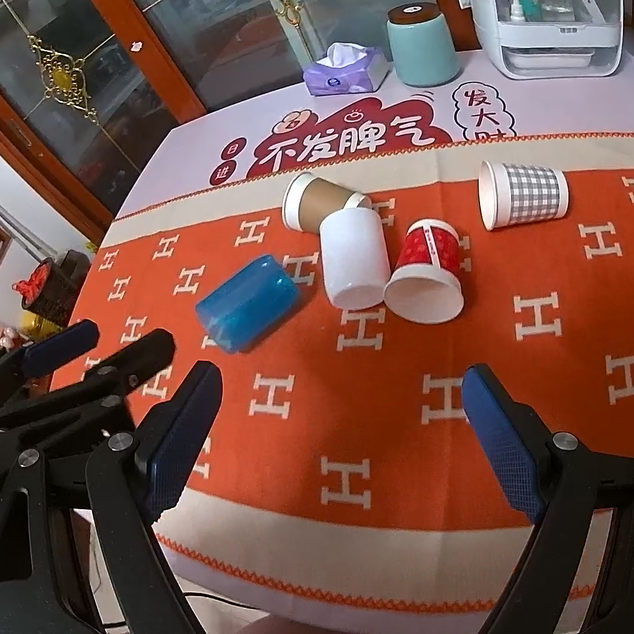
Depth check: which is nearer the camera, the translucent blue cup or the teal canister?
The translucent blue cup is closer to the camera.
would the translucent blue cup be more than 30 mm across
Yes
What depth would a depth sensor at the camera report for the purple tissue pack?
572 mm, roughly.
